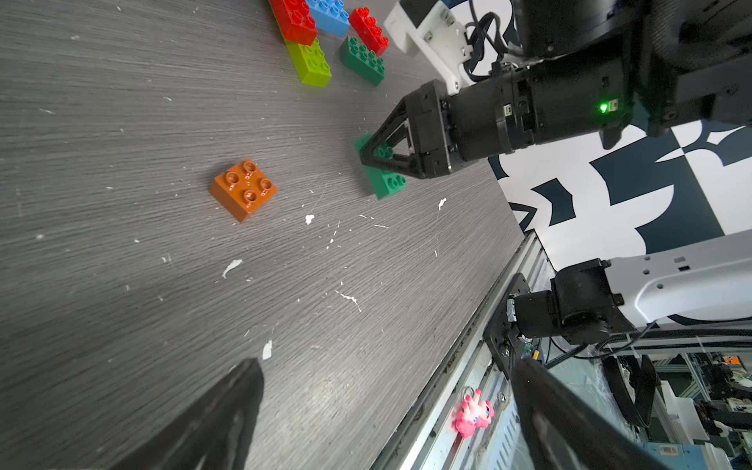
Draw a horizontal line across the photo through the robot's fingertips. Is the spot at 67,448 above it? no
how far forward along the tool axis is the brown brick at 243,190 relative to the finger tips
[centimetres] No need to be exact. around 12 cm
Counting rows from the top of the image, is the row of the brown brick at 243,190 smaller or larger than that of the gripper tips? smaller
